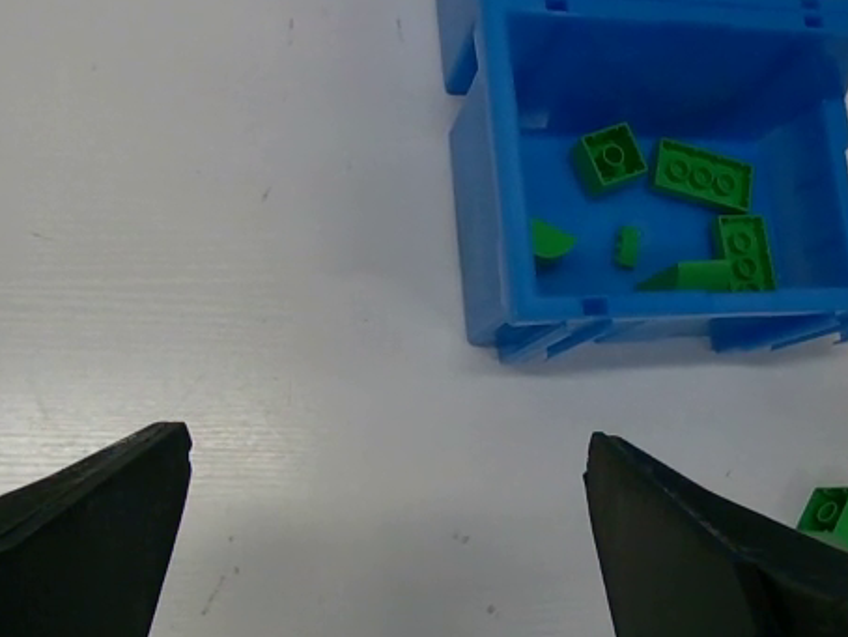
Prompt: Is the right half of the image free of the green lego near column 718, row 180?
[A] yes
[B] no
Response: [B] no

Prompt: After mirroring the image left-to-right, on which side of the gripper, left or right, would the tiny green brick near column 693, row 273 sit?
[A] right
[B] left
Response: [B] left

